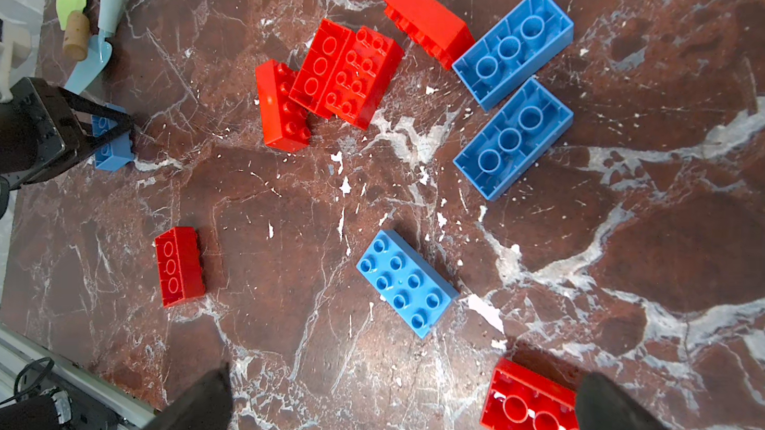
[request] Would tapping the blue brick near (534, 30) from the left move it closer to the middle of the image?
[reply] No.
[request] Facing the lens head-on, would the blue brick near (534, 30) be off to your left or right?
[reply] Left.
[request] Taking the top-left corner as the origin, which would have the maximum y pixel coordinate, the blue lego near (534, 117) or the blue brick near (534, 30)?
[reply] The blue lego.
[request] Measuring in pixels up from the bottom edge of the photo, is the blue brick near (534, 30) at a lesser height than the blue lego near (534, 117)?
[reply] No.
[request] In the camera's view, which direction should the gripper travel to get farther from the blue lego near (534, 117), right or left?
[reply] Left.
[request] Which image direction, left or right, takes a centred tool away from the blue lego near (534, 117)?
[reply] Left.
